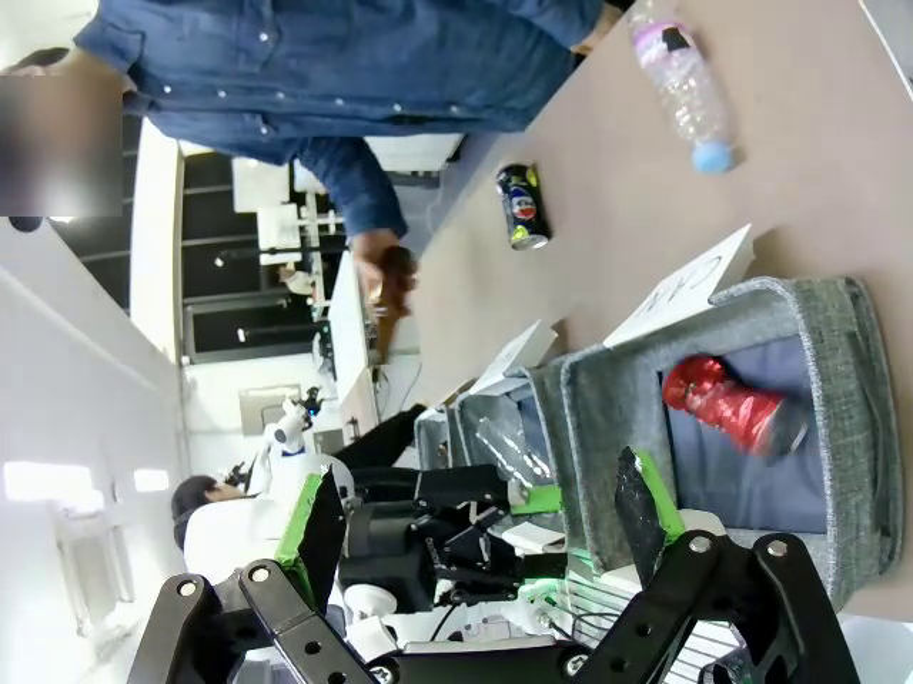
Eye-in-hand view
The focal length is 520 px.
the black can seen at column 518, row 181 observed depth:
67.8 centimeters
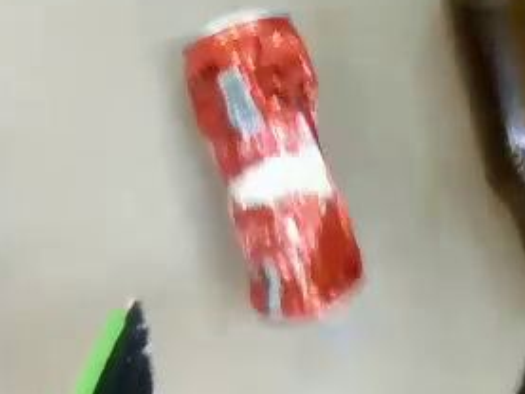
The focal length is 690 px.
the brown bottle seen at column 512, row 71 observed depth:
31.7 centimeters
